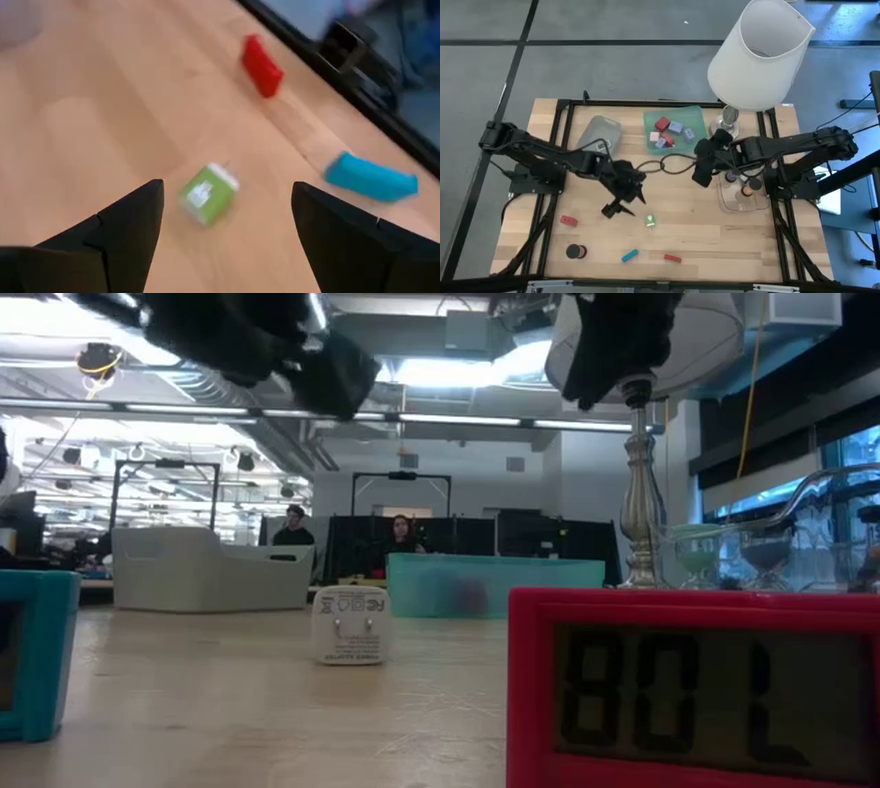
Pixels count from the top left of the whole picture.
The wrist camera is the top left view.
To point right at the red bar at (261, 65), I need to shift 5 centimetres to the right and 3 centimetres up.
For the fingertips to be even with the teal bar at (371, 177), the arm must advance 11 centimetres.
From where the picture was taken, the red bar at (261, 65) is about 29 centimetres away.
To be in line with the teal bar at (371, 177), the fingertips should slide 13 centimetres to the right.
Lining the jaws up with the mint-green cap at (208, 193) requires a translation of 0 centimetres to the left and 5 centimetres down.
